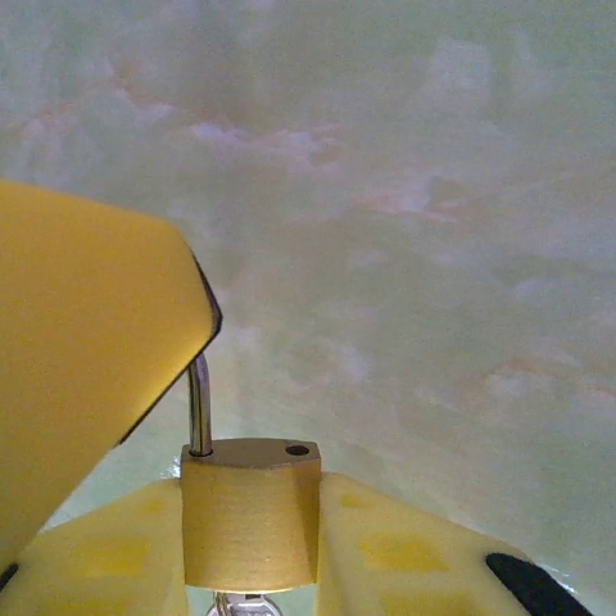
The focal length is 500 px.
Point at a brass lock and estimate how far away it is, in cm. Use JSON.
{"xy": [250, 490], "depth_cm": 8.5}
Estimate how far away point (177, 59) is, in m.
0.135
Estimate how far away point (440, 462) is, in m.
0.109
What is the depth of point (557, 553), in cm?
10.0
